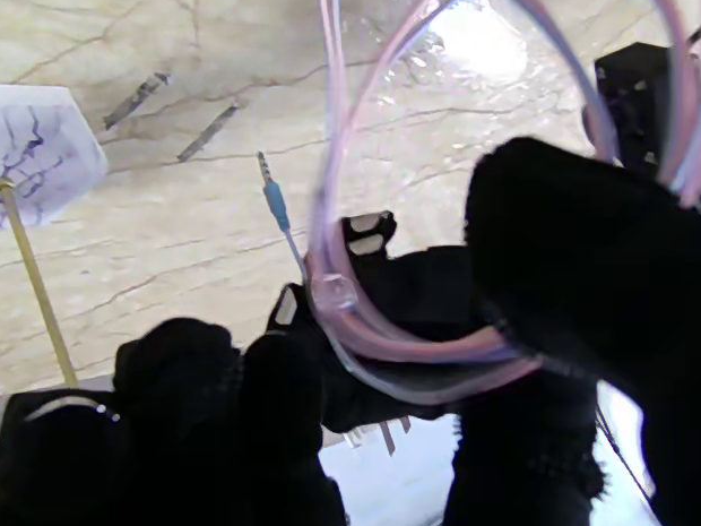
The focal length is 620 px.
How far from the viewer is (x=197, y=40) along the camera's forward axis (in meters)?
0.283

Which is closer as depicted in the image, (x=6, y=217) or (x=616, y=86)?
(x=616, y=86)

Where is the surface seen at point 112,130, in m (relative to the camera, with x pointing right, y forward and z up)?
(-0.117, 0.303, 0.065)

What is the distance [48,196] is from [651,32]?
45.5 cm

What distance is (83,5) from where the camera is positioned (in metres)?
0.239

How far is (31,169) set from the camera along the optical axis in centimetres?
27.7

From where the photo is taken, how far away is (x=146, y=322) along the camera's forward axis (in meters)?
0.510

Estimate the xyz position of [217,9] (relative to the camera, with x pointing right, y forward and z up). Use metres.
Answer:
(-0.058, 0.273, 0.110)

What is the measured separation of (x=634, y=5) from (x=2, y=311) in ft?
1.578

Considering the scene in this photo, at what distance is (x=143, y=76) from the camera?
0.935 ft

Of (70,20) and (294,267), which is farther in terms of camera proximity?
(294,267)

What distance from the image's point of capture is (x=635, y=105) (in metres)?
0.226

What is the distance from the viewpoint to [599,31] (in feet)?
1.505

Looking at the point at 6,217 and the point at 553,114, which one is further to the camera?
the point at 553,114

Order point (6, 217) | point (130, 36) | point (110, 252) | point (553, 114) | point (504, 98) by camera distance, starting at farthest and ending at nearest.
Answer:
point (553, 114)
point (504, 98)
point (110, 252)
point (6, 217)
point (130, 36)

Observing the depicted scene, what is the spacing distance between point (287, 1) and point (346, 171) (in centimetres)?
17.5

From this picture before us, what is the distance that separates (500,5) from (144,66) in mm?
214

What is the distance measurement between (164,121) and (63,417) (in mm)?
266

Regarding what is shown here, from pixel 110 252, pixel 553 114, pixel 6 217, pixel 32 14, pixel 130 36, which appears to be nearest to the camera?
pixel 32 14

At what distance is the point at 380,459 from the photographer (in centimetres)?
85.1

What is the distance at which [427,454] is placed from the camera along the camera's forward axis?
95.4 cm

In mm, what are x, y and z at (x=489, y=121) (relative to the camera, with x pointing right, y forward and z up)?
(109, 498, 110)

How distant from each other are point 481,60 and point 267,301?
0.305m
